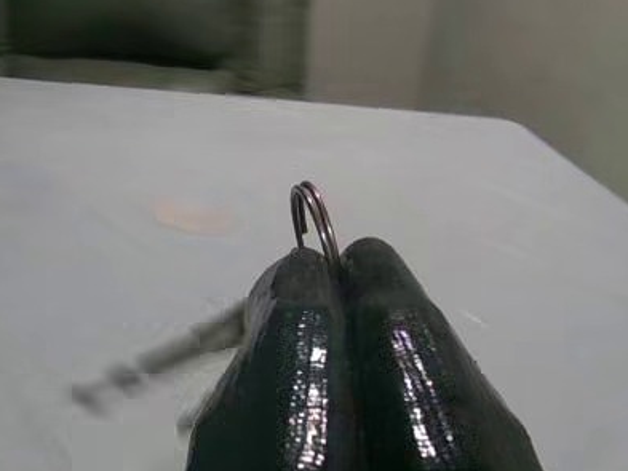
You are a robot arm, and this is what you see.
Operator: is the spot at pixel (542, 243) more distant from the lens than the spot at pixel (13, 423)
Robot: yes
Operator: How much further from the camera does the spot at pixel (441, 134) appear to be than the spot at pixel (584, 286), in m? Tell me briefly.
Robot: Roughly 0.391 metres.
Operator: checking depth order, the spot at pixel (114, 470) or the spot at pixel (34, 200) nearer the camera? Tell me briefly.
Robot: the spot at pixel (114, 470)
